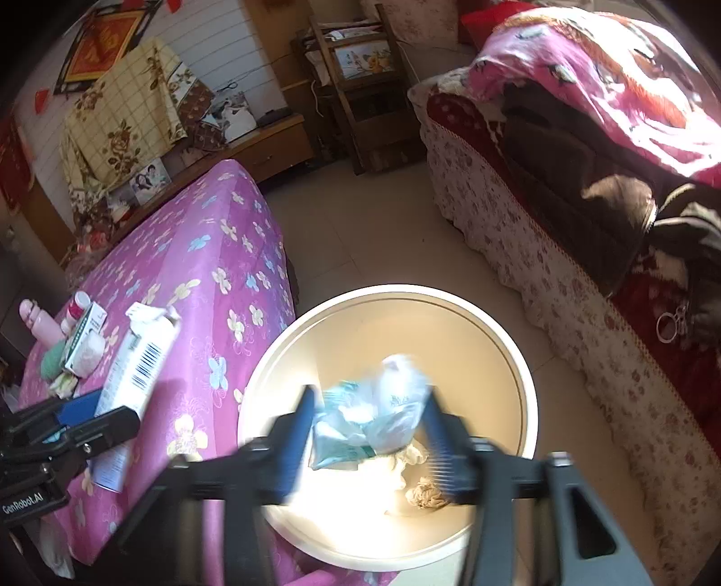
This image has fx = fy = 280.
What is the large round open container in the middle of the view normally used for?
Holding rubbish
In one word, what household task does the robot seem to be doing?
Cleaning
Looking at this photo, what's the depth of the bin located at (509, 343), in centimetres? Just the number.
21.3
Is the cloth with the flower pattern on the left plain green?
No, it is purple with flowers on it.
